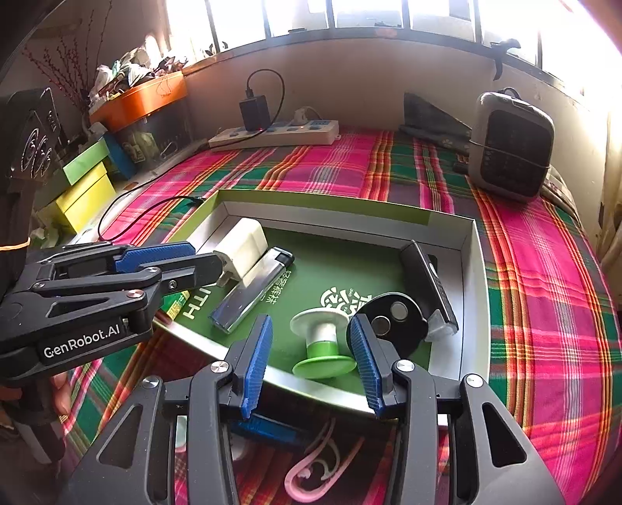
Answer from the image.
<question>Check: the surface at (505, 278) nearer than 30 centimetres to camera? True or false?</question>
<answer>true</answer>
